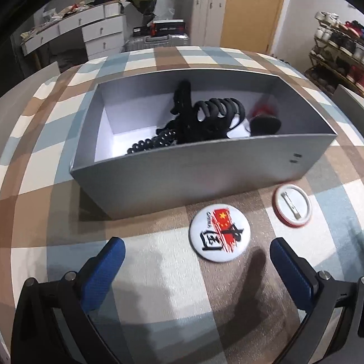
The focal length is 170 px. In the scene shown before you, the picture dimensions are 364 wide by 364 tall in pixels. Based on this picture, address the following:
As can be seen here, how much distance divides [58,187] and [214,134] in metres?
0.153

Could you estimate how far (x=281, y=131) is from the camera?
15.6cm

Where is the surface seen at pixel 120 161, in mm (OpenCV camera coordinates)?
(-27, -9, 73)

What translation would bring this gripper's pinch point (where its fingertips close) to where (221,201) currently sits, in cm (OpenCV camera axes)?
(1.9, -2.7, 0.2)

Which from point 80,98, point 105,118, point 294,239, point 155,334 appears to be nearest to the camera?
point 155,334

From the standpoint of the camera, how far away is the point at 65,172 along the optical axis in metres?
0.146

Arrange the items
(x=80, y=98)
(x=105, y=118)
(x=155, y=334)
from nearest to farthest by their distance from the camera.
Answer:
(x=155, y=334) < (x=105, y=118) < (x=80, y=98)

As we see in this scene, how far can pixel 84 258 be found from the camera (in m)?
0.105

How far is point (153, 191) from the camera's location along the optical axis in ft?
0.328

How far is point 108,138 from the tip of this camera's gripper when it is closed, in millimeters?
116

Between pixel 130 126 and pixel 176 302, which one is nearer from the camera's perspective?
pixel 176 302

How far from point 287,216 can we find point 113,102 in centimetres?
18.0

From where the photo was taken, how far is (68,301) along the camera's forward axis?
46mm

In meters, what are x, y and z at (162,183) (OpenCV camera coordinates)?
(-0.011, 0.001, 0.096)

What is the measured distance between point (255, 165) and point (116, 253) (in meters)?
0.103

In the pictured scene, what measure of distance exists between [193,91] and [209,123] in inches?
1.92

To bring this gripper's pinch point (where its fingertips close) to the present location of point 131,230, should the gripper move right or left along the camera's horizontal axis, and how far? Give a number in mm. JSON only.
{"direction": "left", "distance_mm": 49}

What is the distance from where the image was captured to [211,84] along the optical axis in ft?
0.470

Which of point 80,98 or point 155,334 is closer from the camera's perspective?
point 155,334

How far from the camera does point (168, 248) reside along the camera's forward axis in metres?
0.112

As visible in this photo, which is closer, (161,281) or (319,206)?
(161,281)

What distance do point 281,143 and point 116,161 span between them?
8.9cm

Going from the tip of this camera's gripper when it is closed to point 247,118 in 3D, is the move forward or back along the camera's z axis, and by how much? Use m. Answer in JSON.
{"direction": "forward", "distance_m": 0.056}

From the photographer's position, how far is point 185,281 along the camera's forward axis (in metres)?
0.100

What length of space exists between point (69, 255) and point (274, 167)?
0.168 m

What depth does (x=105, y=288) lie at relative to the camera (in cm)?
7.3

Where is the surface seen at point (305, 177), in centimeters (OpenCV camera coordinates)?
(12.5, -0.6, 14.4)
